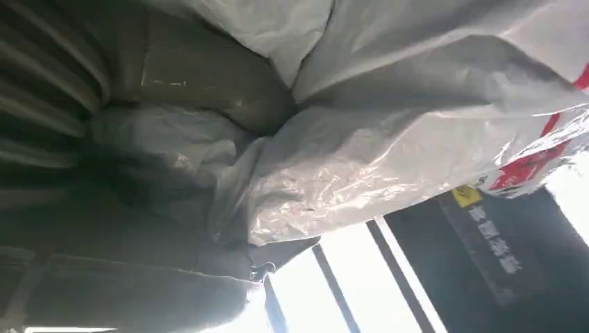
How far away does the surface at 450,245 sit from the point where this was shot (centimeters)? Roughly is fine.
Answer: The estimated depth of the surface at 450,245 from the camera is 26 centimeters.
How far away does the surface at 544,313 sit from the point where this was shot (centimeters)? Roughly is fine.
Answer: In camera coordinates, the surface at 544,313 has a depth of 24 centimeters.
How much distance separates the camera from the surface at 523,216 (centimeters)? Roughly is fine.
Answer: The distance from the camera to the surface at 523,216 is 26 centimeters.
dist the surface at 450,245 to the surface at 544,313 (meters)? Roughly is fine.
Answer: As the crow flies, the surface at 450,245 to the surface at 544,313 is 0.08 meters.
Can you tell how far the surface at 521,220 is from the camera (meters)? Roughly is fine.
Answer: The camera sees the surface at 521,220 at a depth of 0.25 meters.
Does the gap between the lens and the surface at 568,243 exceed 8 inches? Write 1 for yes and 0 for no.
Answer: 1
